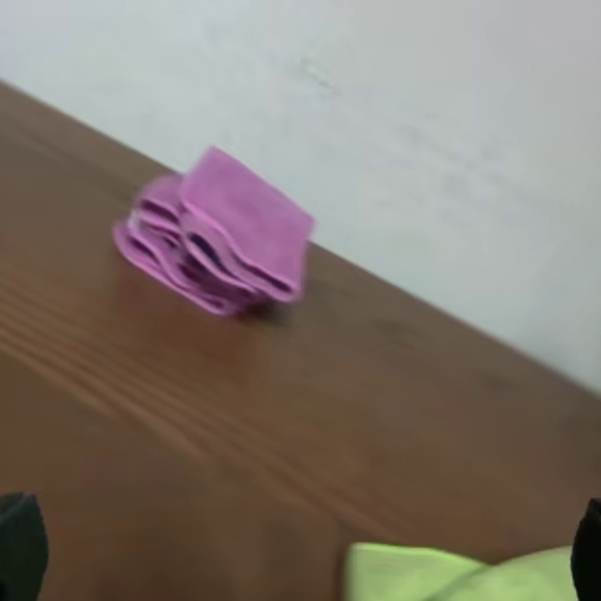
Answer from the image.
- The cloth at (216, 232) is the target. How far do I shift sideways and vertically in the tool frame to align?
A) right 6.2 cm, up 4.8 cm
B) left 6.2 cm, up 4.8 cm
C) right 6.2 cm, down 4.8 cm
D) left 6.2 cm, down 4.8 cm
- D
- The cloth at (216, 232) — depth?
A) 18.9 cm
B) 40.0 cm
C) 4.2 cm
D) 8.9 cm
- B
